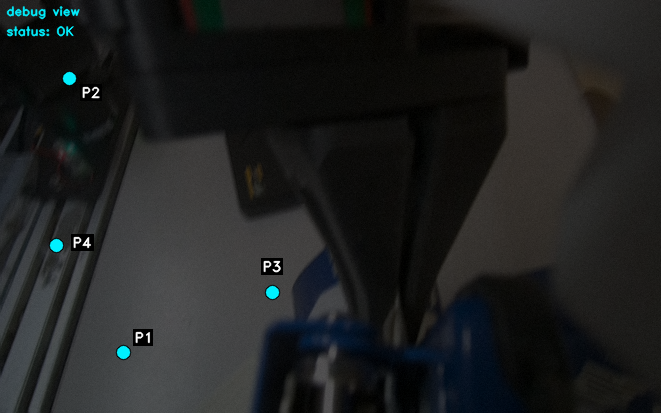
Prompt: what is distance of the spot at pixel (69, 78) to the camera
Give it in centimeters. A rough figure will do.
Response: 35

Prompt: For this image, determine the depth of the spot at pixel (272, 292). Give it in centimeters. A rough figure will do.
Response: 36

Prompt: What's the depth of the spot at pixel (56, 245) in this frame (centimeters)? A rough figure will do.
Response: 37

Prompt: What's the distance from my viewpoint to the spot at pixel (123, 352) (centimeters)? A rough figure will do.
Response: 33

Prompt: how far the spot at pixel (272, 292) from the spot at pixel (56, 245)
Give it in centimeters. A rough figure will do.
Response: 23

